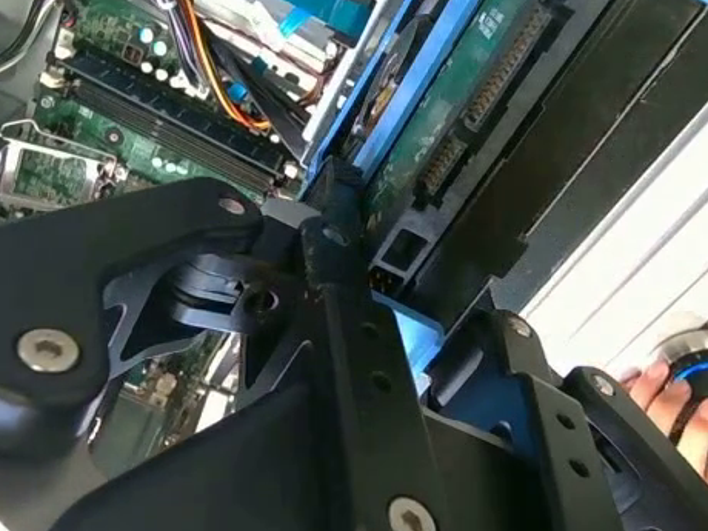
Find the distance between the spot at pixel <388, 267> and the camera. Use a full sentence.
From the lens, the spot at pixel <388, 267> is about 12.7 centimeters away.
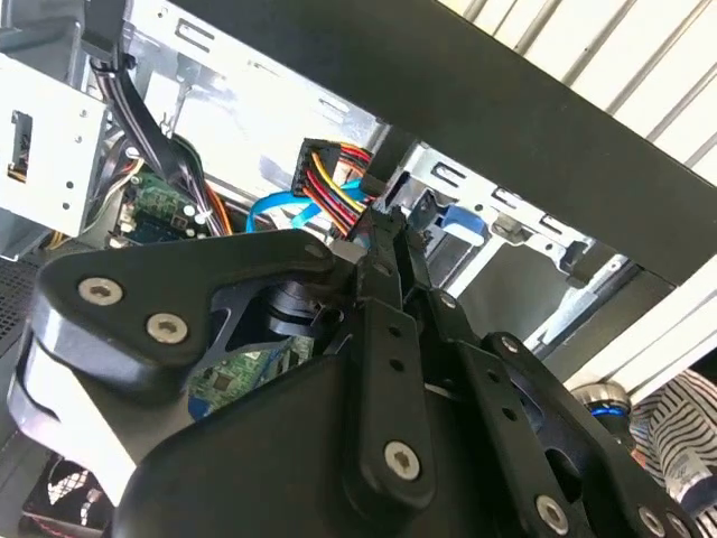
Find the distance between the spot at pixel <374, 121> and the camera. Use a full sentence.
From the lens, the spot at pixel <374, 121> is about 14.5 centimeters away.
